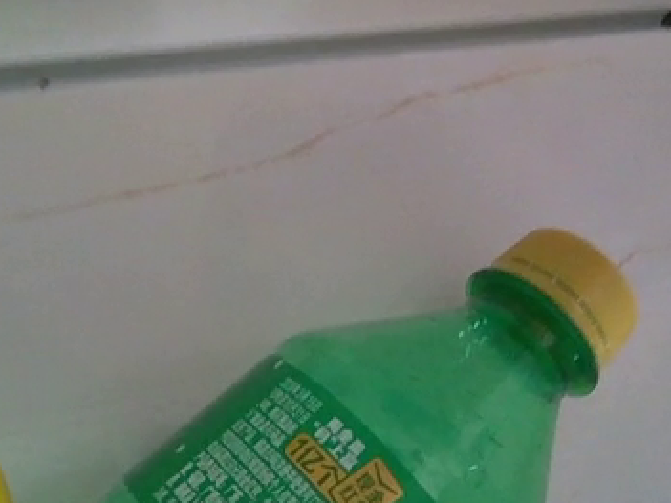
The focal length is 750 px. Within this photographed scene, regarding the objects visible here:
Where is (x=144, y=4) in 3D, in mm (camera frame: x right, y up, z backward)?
(-49, 64, -193)

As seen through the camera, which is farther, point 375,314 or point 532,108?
point 532,108

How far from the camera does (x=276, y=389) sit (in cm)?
12.1

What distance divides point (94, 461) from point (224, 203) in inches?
2.47

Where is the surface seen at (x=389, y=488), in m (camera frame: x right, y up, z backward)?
(0.008, -0.034, -0.110)

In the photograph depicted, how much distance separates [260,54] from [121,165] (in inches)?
1.96

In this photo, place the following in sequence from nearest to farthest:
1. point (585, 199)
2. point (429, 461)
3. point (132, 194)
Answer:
1. point (429, 461)
2. point (132, 194)
3. point (585, 199)

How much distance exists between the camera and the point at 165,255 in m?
0.173

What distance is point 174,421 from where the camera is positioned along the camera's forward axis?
0.537 ft

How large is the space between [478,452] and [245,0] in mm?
137

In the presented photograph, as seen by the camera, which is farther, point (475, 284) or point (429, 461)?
point (475, 284)

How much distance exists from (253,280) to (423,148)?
0.057 metres

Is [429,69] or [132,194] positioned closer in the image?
[132,194]

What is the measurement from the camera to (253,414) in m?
0.119

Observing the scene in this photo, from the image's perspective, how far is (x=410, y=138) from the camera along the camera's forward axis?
0.195 m

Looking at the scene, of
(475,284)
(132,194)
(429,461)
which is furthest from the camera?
(132,194)

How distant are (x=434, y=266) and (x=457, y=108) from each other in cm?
4.6

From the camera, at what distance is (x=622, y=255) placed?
0.198 meters

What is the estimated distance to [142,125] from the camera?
0.594 ft

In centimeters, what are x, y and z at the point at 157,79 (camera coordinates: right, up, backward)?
(-4.4, 4.2, -18.5)

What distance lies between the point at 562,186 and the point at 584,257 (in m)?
0.060

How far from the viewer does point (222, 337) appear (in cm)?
17.1

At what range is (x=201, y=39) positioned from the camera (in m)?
0.192
